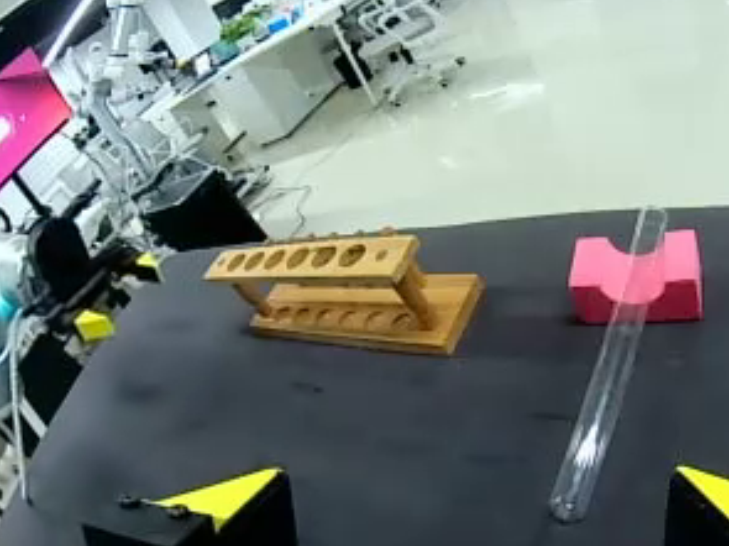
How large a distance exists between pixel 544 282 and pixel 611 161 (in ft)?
5.300

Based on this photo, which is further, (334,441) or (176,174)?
(176,174)

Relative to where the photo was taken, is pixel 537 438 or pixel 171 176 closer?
pixel 537 438

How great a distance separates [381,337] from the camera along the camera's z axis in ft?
1.312

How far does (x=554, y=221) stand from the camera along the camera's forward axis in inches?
15.91

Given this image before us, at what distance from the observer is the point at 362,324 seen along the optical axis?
16.56 inches

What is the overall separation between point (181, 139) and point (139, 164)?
990 mm

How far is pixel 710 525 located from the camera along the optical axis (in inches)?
2.76

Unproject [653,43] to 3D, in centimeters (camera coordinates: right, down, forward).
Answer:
(144.0, -124.9, 224.7)

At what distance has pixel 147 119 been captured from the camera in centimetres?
407.7

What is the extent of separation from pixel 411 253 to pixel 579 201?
1520mm

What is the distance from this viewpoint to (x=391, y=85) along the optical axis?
11.037 ft

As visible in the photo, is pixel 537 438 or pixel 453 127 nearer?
pixel 537 438

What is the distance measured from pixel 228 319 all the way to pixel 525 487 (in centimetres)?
40.8

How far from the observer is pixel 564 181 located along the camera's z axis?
1.782 m

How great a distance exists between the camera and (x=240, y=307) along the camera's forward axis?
585 mm

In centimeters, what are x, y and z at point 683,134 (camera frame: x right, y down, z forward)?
(114.7, -53.6, 162.4)

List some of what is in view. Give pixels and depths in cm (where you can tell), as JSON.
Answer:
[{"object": "tube", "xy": [606, 389], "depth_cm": 27.2}, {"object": "rack", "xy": [342, 295]}, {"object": "block", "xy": [631, 277], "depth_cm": 28.8}]
